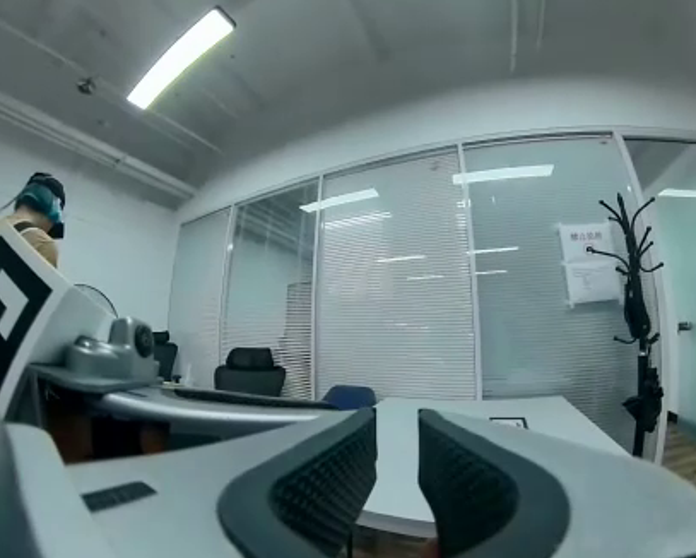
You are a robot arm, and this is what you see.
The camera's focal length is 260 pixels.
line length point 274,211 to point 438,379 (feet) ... 6.3
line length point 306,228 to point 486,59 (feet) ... 6.8
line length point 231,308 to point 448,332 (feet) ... 6.3
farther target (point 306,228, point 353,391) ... point 306,228
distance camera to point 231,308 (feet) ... 7.7
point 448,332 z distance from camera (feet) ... 4.4
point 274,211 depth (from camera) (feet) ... 7.5
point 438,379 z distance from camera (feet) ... 4.4
